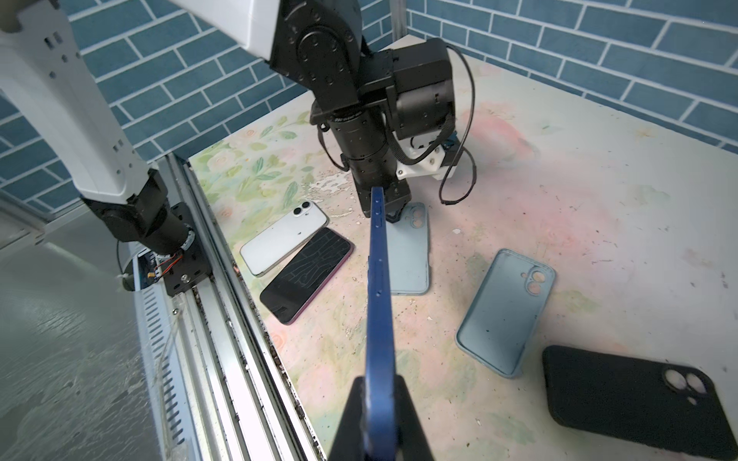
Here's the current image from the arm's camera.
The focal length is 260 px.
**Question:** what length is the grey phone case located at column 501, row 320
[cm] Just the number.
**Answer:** 15.0

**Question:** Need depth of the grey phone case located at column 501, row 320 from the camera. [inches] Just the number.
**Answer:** 12.9

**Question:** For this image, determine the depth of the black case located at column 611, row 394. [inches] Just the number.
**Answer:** 10.5

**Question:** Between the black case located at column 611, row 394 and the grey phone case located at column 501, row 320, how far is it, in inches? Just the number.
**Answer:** 4.6

